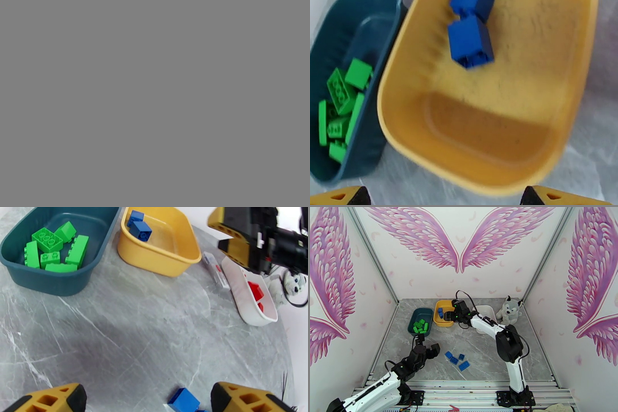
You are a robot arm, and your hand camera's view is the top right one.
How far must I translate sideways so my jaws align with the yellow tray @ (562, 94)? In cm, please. About 10.3 centimeters to the right, I think.
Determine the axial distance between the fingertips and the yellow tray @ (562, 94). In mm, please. About 107 millimeters, forward only.
